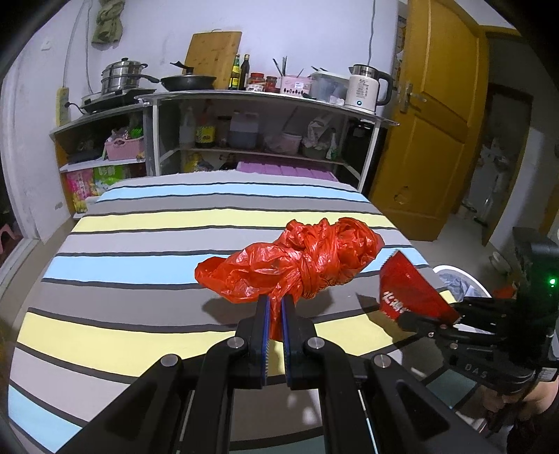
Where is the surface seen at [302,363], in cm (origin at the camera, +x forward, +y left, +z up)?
(6.9, -0.9, -4.3)

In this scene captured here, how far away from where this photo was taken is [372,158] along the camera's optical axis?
1.079 meters

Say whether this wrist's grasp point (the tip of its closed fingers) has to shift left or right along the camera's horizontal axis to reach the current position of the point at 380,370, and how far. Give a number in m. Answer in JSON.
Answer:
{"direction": "right", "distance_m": 0.035}

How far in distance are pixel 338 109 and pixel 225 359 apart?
3.358 feet

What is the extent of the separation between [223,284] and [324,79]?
1.147 meters

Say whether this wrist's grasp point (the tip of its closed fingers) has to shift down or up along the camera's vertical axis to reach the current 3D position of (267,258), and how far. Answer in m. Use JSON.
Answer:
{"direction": "up", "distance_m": 0.026}

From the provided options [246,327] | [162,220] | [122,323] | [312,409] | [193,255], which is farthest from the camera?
[162,220]

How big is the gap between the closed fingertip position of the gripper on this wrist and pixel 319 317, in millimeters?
86

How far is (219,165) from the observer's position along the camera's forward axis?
1198 mm

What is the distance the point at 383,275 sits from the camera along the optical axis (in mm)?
180

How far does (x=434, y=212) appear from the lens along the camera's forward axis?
121.4cm

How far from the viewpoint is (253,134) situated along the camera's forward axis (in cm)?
105.8

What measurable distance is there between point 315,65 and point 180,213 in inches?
49.22

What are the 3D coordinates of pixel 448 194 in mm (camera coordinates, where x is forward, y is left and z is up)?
(1130, -1210, 347)

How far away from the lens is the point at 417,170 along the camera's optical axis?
101.0cm

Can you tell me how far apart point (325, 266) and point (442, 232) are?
2.090 meters

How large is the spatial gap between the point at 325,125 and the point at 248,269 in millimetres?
1170

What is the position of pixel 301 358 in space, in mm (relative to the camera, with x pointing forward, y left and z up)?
(71, -9, -42)

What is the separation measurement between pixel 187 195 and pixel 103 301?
23.5cm

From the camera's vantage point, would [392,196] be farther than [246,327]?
Yes

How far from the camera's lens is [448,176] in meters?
1.045

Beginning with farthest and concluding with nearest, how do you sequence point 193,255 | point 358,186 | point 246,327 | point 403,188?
1. point 403,188
2. point 358,186
3. point 193,255
4. point 246,327

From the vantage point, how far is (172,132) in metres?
0.945

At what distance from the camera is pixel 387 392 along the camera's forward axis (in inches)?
1.84

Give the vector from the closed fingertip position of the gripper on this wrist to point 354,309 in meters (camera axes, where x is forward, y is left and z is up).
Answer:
(0.078, -0.082, -0.035)

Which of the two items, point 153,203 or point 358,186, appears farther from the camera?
point 358,186

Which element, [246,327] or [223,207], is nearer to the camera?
[246,327]
